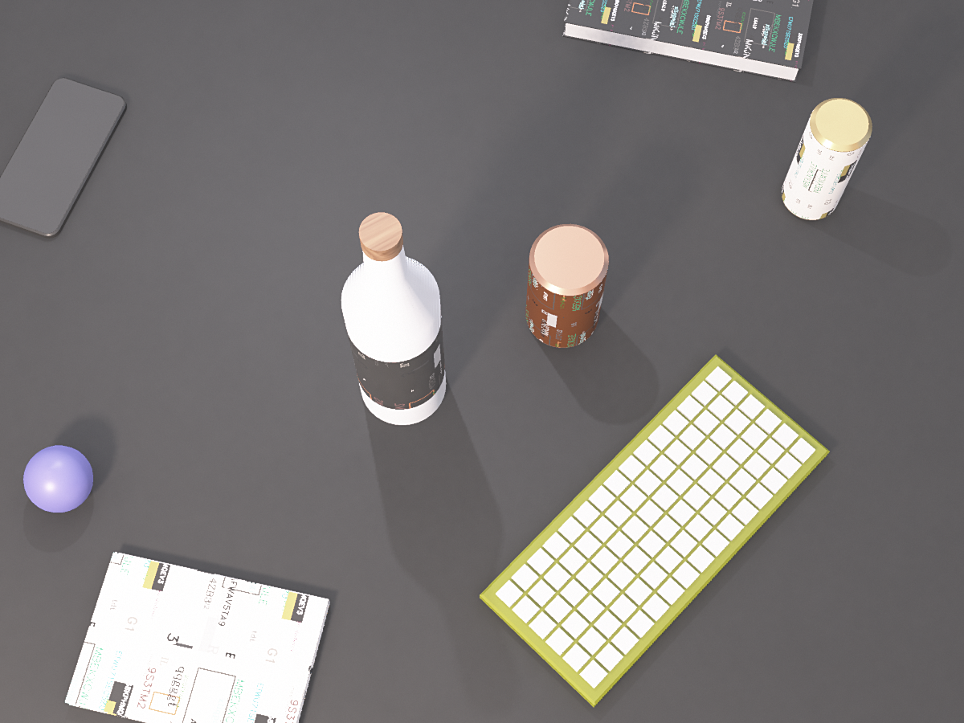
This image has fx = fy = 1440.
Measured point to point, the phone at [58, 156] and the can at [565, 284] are 0.52 meters apart.
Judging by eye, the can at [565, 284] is 1.18 meters from the camera.
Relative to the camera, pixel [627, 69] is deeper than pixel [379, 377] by 0.24 meters.
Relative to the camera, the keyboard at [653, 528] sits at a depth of 1.21 meters.
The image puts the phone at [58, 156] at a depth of 1.35 meters.
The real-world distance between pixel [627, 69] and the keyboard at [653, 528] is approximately 0.46 meters.
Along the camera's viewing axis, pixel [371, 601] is 1.21 meters out.
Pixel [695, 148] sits 1.37 meters from the camera.
